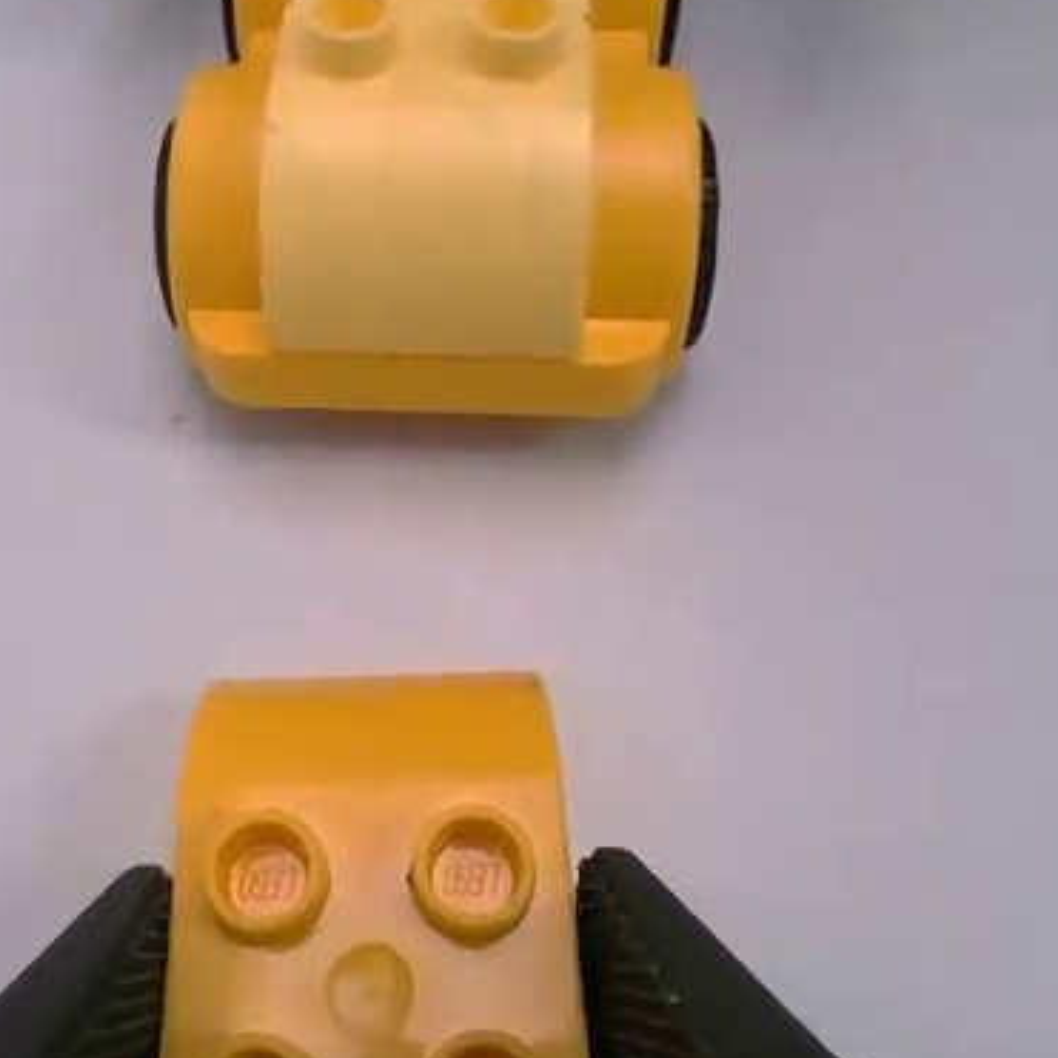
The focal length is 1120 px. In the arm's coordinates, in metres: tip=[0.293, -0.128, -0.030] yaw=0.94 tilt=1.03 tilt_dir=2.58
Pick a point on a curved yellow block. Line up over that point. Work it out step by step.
Curved yellow block: pixel (363, 762)
Going straight down, the gripper lands at: (380, 919)
Offset right in the picture ≈ 0.000 m
Offset up in the picture ≈ 0.010 m
Picture right, in the arm's axes = (cos(yaw), sin(yaw)) = (cos(0.94), sin(0.94)) = (0.590, 0.808)
Picture up, in the arm's axes = (-sin(yaw), cos(yaw)) = (-0.808, 0.590)
Move = offset right × picture right + offset up × picture up = 0.000 × (0.590, 0.808) + 0.010 × (-0.808, 0.590) = (-0.008, 0.006) m
Target = tip + move = (0.293, -0.128) + (-0.008, 0.006) = (0.285, -0.122) m
Distance to move = √((-0.008)² + 0.006²) = 0.010 m
Already lined up (within 0.02 m)? 0.010 < 0.02, so yes
